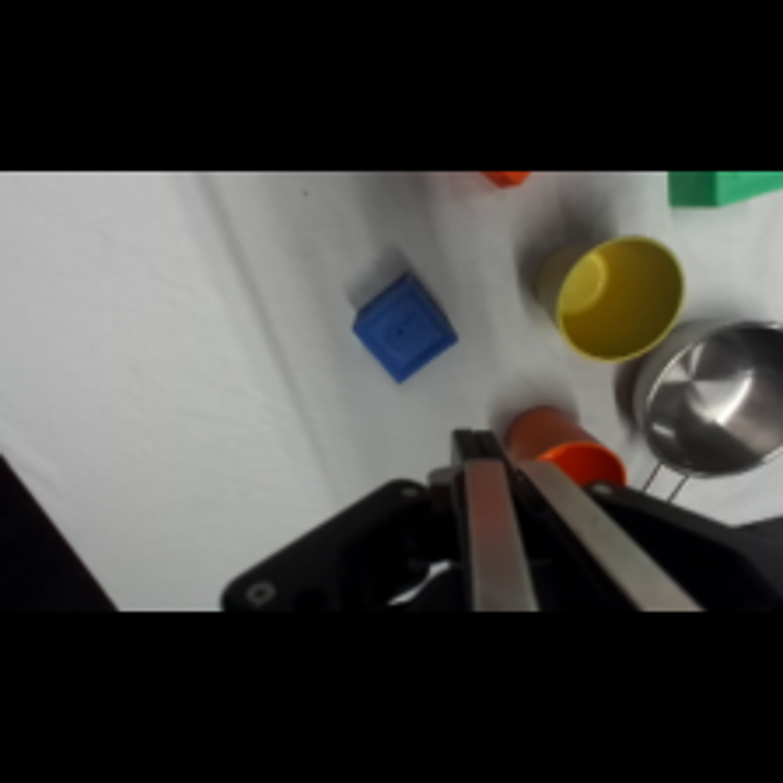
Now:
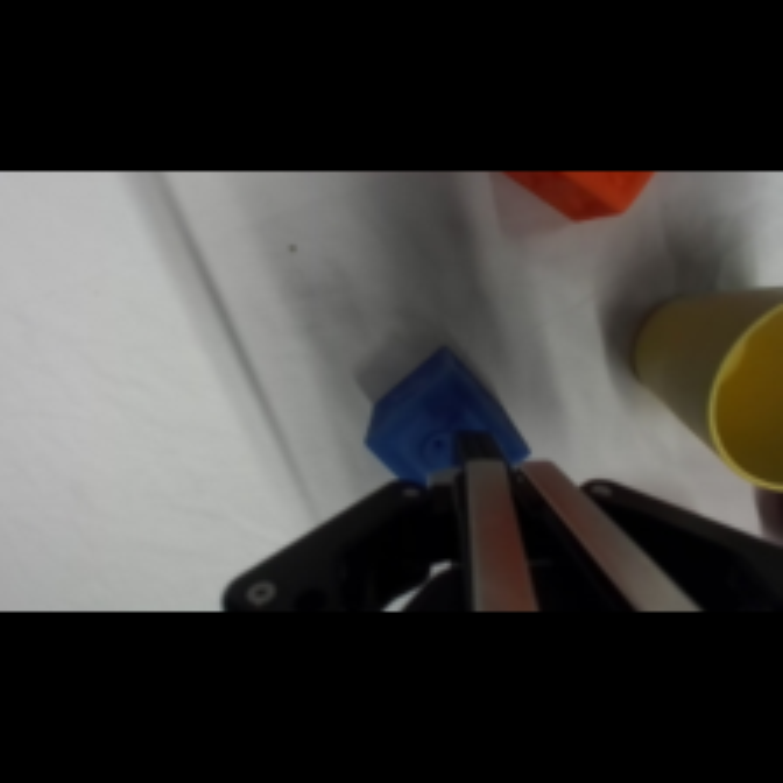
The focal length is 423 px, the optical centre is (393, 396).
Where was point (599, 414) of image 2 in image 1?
[512, 325]
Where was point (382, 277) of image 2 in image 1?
[367, 219]
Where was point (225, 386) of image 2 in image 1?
[251, 293]
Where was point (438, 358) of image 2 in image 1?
[403, 279]
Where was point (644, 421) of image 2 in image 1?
[542, 332]
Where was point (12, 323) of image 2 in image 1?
[92, 236]
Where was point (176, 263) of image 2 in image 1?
[219, 199]
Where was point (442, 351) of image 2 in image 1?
[406, 275]
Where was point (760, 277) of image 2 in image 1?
[619, 233]
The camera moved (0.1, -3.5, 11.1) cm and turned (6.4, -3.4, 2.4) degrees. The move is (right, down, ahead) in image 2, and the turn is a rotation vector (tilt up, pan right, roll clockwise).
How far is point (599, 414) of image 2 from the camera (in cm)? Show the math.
Same point in image 1: (512, 325)
Lens distortion: small
Corrected for the turn = (512, 325) rotated by (-6.4, 3.4, -2.4) degrees = (536, 367)
Disparity in x = 536 - 599 = -63 px
Pixels from centre = 536 - 393 = 143 px
Depth = (focal length * move right - pixels from centre * move ahead) / disparity = (423 * 0.1 - 143 * 11.1) / (-63) = (42.3 - 1587.3) / (-63) = -1545 / (-63) = 24.5 cm
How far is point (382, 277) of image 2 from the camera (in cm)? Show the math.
Same point in image 1: (367, 219)
Lens distortion: small
Corrected for the turn = (367, 219) rotated by (-6.4, 3.4, -2.4) degrees = (387, 273)
Disparity in x = 387 - 382 = 5 px, too small to triangulate
Depth ~ 22.6 cm
